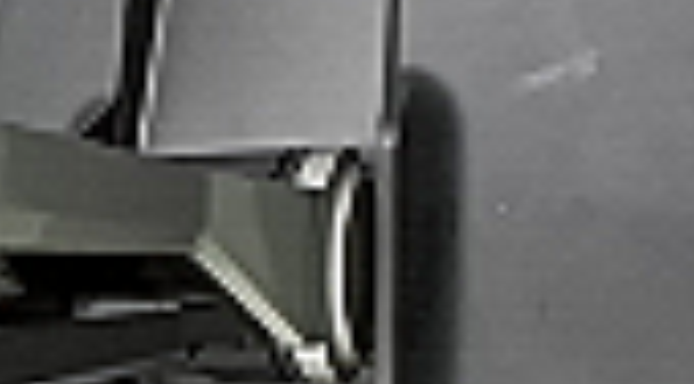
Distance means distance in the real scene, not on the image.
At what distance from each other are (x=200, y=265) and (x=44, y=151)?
0.131m

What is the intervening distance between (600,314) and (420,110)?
14.2 cm

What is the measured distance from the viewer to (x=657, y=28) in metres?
0.411

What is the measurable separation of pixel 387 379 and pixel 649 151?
173mm

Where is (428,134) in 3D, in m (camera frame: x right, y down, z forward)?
(0.043, -0.031, 0.425)

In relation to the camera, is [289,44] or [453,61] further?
[289,44]

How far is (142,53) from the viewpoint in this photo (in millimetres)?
534

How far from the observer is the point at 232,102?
51.6cm

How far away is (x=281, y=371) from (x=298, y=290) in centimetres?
7.9

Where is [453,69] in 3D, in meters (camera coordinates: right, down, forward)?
(0.057, -0.067, 0.432)

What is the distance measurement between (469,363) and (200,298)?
0.492 feet

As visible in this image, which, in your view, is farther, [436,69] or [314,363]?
[436,69]

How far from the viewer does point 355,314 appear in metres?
0.361

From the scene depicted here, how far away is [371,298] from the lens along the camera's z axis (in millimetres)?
382

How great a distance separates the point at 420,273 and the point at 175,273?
143 millimetres

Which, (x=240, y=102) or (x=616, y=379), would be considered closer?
(x=616, y=379)

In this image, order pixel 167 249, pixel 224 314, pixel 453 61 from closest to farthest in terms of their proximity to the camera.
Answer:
1. pixel 167 249
2. pixel 224 314
3. pixel 453 61

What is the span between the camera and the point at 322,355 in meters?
0.344

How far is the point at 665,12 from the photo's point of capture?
0.412 meters

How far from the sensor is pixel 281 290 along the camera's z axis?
31.2 cm

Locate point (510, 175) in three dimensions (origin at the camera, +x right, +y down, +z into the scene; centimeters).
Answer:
(8.4, -0.8, 40.9)

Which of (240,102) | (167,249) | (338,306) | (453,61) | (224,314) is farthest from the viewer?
(240,102)

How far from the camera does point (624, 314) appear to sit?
0.383 metres
